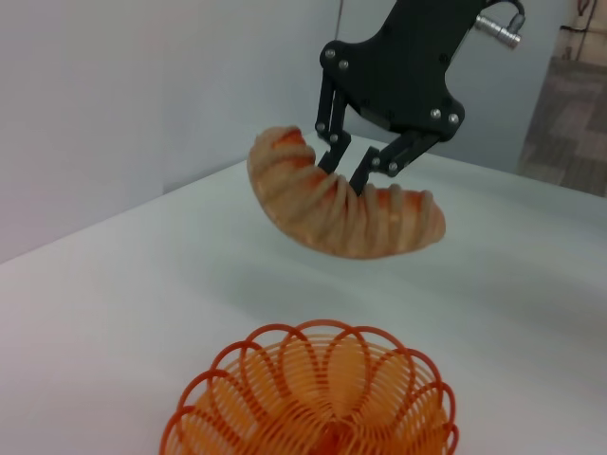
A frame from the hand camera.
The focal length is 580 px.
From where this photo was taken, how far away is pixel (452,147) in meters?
0.88 m
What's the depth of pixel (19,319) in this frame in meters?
0.39 m
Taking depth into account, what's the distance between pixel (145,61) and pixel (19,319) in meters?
0.25 m
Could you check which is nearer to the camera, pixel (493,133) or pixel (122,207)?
pixel (122,207)
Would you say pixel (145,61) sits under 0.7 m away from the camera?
yes
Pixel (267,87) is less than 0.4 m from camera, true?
no
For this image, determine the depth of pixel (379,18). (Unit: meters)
0.83 m
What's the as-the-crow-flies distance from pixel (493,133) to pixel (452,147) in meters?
0.06 m
